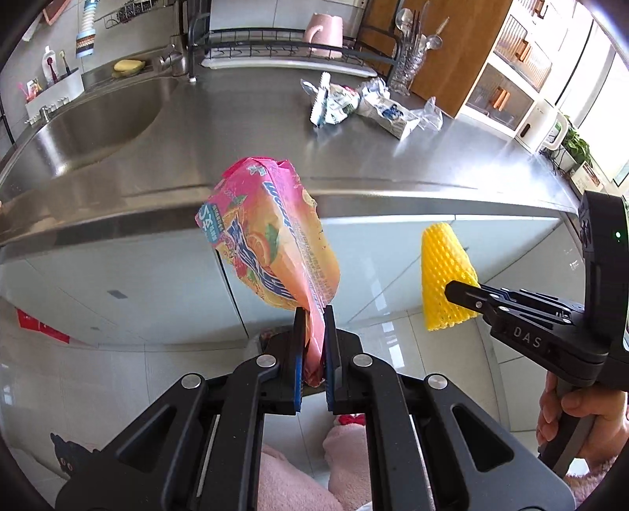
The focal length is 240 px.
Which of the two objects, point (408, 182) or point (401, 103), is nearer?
point (408, 182)

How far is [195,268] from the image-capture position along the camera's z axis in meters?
0.32

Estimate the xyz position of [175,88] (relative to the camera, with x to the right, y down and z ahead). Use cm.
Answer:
(-26.2, -30.9, 31.8)

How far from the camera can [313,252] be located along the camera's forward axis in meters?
0.12

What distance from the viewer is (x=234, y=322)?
23.51 inches

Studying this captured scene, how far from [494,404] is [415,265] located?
3.791 ft

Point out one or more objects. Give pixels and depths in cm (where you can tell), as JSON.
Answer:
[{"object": "pink mug", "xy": [326, 33]}, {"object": "cutlery holder", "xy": [413, 59], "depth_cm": 35.9}, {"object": "dish rack", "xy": [283, 51], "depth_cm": 37.4}, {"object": "white kettle", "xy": [544, 130]}, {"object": "stainless steel counter", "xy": [244, 130], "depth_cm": 25.1}]

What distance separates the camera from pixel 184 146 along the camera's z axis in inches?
8.76

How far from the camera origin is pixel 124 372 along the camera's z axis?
67.3 cm

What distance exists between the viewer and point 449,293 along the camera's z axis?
0.537 ft

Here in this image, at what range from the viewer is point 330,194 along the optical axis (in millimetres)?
219

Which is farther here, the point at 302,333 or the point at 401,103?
the point at 401,103

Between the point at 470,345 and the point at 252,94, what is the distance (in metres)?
1.37

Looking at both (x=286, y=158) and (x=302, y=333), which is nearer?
(x=302, y=333)

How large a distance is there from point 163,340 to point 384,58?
1040mm

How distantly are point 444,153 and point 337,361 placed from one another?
1.201ft

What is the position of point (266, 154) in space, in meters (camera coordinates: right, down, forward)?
(-0.050, -0.102, 0.233)

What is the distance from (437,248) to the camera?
18.6cm
